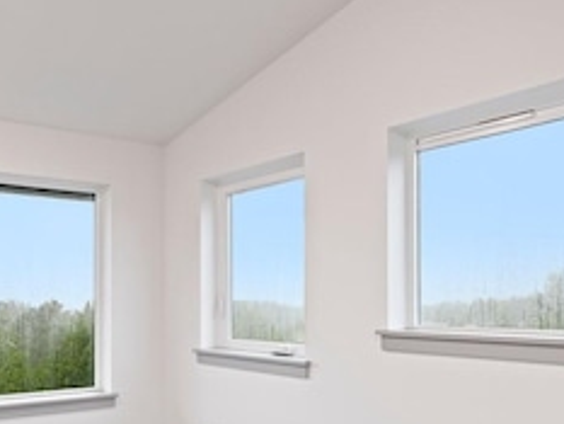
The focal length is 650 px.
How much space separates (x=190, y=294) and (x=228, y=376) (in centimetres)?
58

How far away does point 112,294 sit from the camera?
3.71m

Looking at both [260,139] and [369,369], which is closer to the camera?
[369,369]

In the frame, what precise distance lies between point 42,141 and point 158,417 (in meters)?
1.76

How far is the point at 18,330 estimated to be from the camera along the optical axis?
345 cm

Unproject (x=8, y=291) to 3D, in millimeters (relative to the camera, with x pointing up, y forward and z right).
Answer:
(-443, 3461, -1548)

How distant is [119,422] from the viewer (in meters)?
3.64

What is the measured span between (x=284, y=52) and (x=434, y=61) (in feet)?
2.80

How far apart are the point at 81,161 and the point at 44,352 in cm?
112

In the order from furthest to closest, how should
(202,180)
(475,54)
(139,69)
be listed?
1. (202,180)
2. (139,69)
3. (475,54)

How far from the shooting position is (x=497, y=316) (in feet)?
8.27

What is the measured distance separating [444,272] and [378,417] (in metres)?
0.63

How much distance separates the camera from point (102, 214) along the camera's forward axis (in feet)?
12.6

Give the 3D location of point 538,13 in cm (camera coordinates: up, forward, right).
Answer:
(60, 238, 78)

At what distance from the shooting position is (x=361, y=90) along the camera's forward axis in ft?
9.46

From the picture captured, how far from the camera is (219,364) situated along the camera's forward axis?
3.47 metres

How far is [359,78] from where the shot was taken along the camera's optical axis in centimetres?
290

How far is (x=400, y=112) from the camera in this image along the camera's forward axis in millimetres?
2722

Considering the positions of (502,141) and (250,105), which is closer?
(502,141)

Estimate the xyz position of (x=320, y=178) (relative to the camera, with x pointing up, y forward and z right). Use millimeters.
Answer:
(132, 3025, 144)

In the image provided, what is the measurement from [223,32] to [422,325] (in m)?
1.51

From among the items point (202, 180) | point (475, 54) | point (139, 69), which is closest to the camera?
point (475, 54)
